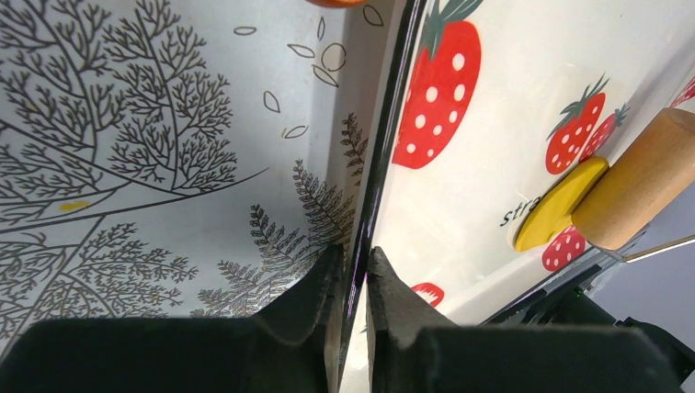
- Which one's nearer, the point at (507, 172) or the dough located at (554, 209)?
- The point at (507, 172)
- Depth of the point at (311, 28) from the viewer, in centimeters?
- Roughly 9.1 centimeters
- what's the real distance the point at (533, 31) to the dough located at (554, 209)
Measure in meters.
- Roughly 0.156 meters
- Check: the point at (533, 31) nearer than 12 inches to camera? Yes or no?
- Yes
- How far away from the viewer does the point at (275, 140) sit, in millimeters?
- Roughly 104 millimeters
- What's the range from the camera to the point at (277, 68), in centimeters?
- Roughly 9.2 centimeters
